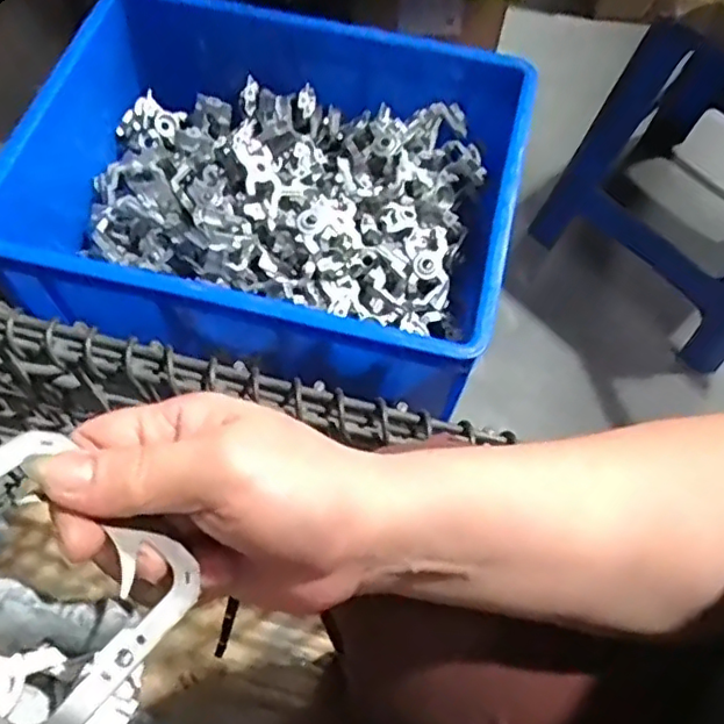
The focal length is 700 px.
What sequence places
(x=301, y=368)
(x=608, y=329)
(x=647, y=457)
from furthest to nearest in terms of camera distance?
1. (x=608, y=329)
2. (x=301, y=368)
3. (x=647, y=457)

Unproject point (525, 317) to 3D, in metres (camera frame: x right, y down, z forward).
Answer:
(0.226, -0.061, 0.962)

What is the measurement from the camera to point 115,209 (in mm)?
811

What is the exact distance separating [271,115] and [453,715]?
72.7 centimetres

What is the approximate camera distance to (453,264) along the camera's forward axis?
78.9 cm

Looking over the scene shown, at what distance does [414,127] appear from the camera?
84.3 cm

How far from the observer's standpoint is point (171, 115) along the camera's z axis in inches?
36.73

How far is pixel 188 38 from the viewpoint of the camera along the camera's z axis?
90.3 cm

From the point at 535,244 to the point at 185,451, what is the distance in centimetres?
92.5

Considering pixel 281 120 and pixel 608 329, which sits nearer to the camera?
pixel 281 120

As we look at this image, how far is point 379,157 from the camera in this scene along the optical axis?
83.8cm

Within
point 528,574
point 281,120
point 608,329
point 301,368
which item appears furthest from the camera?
point 608,329

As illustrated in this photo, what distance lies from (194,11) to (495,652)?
85.0 cm

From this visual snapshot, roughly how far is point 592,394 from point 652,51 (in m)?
0.44

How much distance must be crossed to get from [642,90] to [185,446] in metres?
0.69

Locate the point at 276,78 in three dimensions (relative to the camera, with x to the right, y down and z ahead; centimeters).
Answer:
(-11.3, -37.3, 92.9)

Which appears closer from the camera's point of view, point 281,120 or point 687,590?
point 687,590

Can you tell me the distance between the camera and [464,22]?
1056 millimetres

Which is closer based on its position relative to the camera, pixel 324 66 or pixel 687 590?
pixel 687 590

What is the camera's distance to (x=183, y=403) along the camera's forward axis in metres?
0.24

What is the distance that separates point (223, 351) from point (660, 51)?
0.53m

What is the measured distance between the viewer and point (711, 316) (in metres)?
0.92

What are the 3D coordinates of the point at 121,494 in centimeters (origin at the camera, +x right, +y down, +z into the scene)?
(-7.1, 3.9, 20.7)
